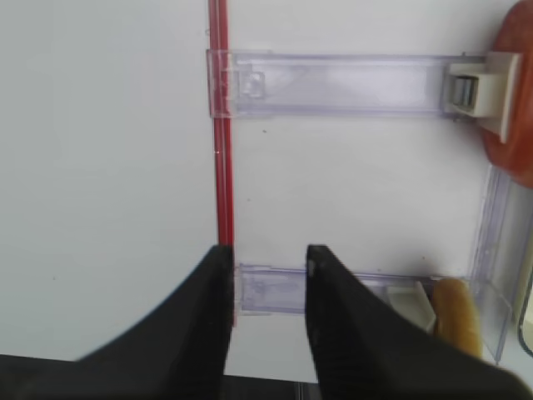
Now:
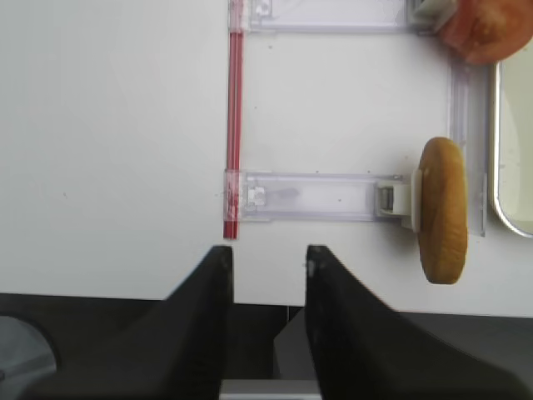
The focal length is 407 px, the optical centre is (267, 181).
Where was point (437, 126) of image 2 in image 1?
[467, 224]
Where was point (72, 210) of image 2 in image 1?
[65, 298]
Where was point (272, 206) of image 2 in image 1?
[272, 300]
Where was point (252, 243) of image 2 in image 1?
[252, 332]
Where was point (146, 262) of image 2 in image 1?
hidden
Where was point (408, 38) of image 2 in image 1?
[441, 124]
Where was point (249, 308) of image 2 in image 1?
[252, 380]
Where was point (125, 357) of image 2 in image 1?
on the gripper
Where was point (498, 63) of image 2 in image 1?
out of view
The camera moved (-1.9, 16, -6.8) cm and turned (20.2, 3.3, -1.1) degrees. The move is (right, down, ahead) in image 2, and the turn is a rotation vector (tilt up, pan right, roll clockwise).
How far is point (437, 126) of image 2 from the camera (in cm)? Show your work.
Match in image 1: (467, 224)
Lens distortion: small
Corrected for the turn = (467, 224) rotated by (-20.2, -3.3, 1.1) degrees = (456, 382)
Shift in y = 382 - 126 = 256 px
Pixels from centre = 382 - 181 = 201 px
Depth = (focal length * move down - pixels from centre * move ahead) / shift = (407 * 16 - 201 * (-6.8)) / 256 = (6512 - (-1366.8)) / 256 = 7878.8 / 256 = 30.8 cm
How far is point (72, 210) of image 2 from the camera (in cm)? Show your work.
Match in image 1: (65, 298)
Lens distortion: small
Corrected for the turn = (65, 298) rotated by (-20.2, -3.3, 1.1) degrees = (-13, 482)
Shift in y = 482 - 210 = 272 px
Pixels from centre = 482 - 181 = 301 px
Depth = (focal length * move down - pixels from centre * move ahead) / shift = (407 * 16 - 301 * (-6.8)) / 272 = (6512 - (-2046.8)) / 272 = 8558.8 / 272 = 31.5 cm
